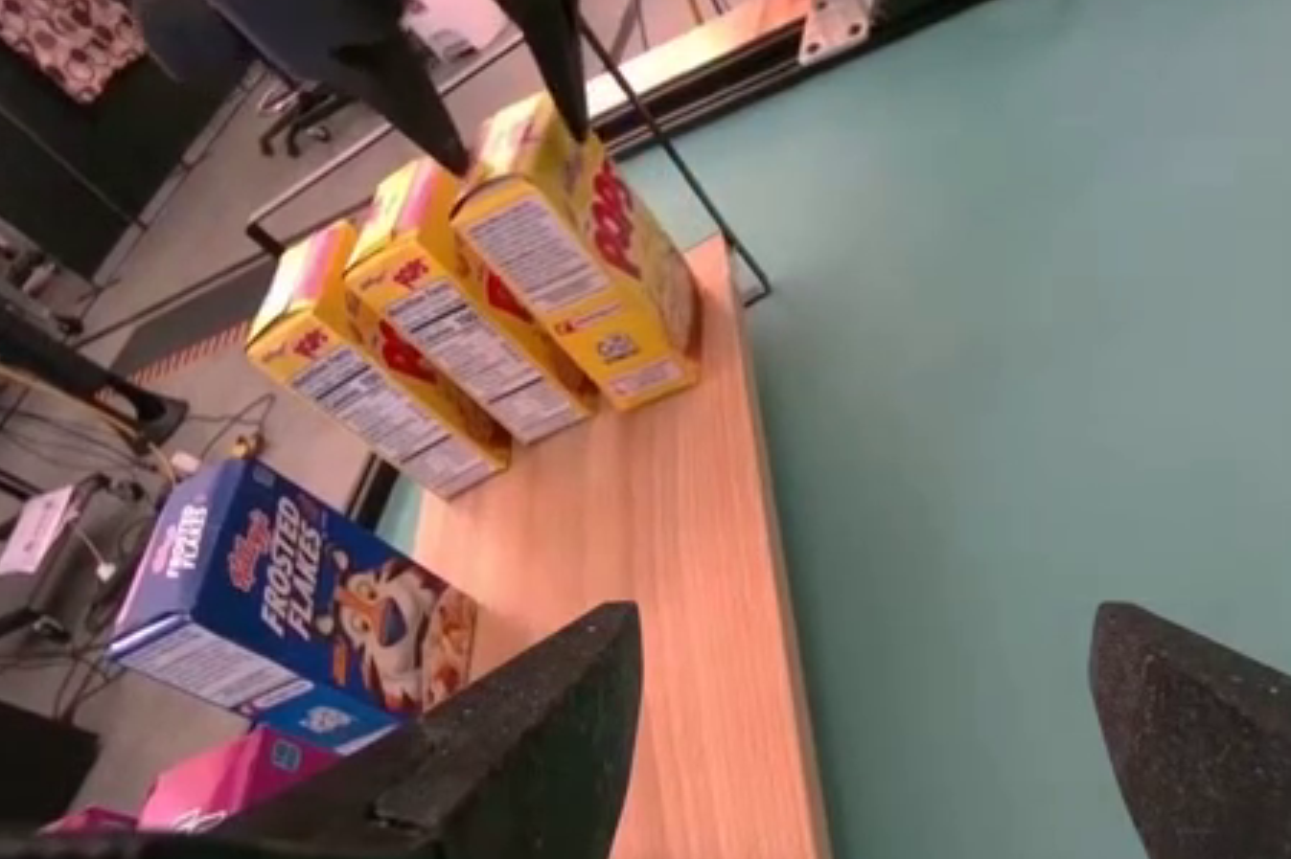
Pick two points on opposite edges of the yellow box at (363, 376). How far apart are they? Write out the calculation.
Actual size ≈ 13.0 cm
Endpoints: (280, 264), (451, 494)
Apparent size = √((451 - 280)² + (494 - 264)²) = 287 px
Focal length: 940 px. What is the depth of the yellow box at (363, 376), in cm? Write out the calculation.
Distance from the camera = focal length · actual size / apparent size = 940 · 13.0 / 287 = 42.6 cm
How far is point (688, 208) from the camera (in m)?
0.60
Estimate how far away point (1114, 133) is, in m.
0.45
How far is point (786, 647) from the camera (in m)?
0.32
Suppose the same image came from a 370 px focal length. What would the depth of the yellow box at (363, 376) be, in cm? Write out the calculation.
Distance from the camera = focal length · actual size / apparent size = 370 · 13.0 / 287 = 16.8 cm
